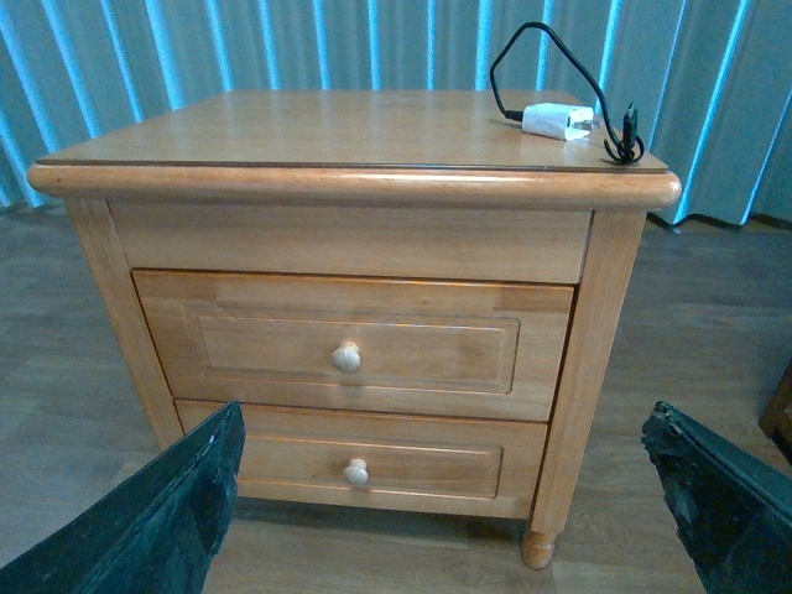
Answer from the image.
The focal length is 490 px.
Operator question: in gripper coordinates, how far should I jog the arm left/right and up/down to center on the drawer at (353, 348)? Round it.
5 cm to the left, 18 cm down
